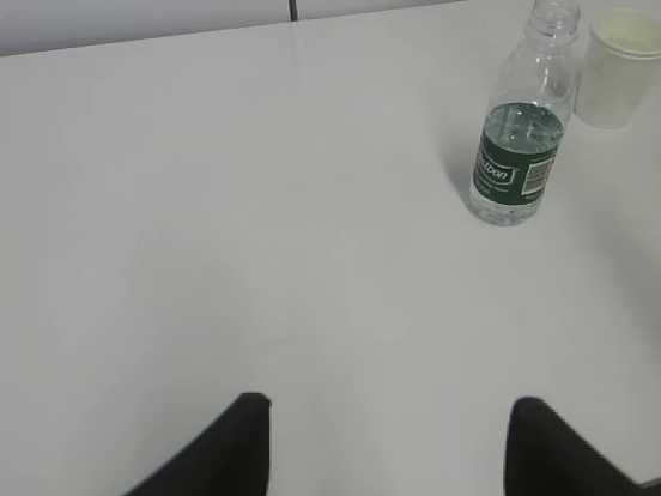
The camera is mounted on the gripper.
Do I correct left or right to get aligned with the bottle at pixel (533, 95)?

right

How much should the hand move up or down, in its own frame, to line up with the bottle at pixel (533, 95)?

0.039 m up

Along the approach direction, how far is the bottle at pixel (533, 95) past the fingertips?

0.306 m

